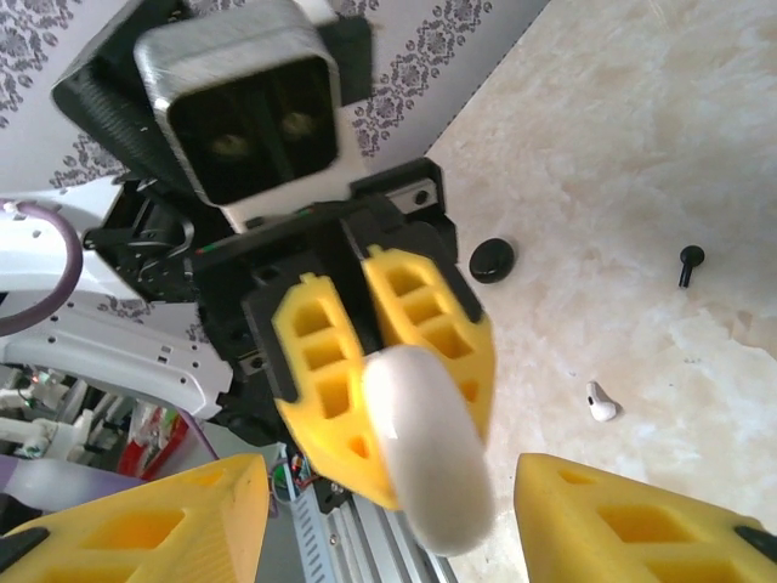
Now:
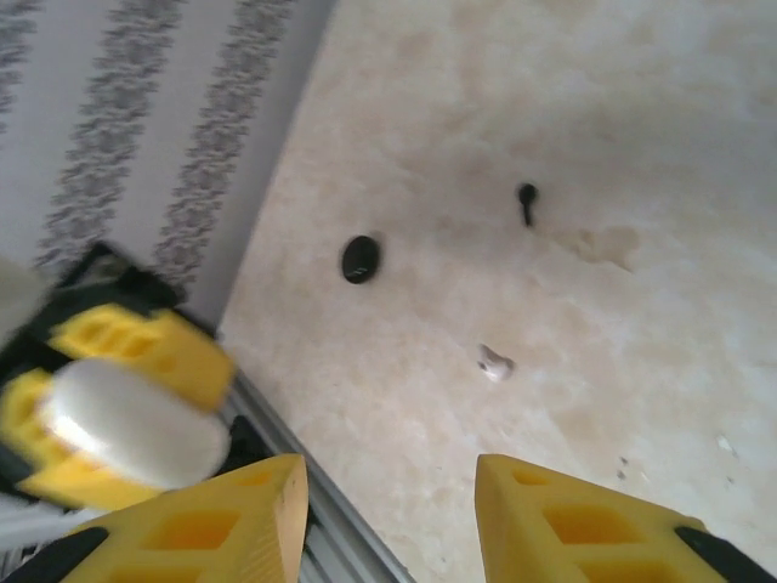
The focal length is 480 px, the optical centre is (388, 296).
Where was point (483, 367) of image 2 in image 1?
[590, 402]
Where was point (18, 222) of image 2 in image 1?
hidden
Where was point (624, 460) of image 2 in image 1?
hidden
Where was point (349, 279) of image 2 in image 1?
[473, 275]
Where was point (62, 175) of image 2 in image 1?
hidden
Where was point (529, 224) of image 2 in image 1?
[685, 285]
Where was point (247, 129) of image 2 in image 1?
[412, 104]
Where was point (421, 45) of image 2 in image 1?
[622, 79]
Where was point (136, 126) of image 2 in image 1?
hidden
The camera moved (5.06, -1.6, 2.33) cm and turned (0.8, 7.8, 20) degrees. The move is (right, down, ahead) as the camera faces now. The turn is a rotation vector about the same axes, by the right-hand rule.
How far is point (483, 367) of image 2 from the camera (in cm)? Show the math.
In image 1: (590, 402)
Lens distortion: small
With the camera's turn undone = (590, 402) rotated by (-0.8, -7.8, -20) degrees = (542, 342)
Disparity in x = 542 - 483 = 59 px
Pixels from centre = 542 - 388 = 154 px
Depth = (focal length * move right - pixels from centre * move ahead) / disparity = (480 * 5.06 - 154 * 2.33) / 59 = (2428.8 - 358.82) / 59 = 2069.98 / 59 = 35.1 cm
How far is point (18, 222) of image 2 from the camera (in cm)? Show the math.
In image 1: hidden, so can't triangulate
Depth ~ 58.9 cm
